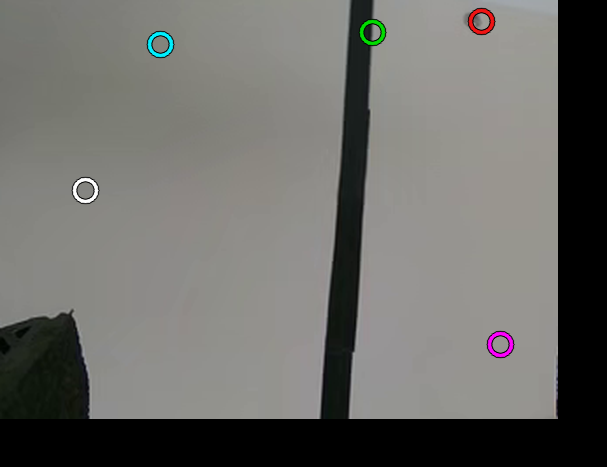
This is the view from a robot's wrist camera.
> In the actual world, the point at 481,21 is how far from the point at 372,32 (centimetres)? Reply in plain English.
roughly 9.1 centimetres
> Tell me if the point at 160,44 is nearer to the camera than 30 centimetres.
no
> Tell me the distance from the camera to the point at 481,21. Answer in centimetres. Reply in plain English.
It's roughly 54.6 centimetres from the lens.
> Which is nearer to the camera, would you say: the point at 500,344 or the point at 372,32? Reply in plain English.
The point at 500,344 sits closer.
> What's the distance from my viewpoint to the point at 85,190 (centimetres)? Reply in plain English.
It's roughly 46.5 centimetres from the lens.
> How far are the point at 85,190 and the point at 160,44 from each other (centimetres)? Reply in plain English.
12.0 centimetres
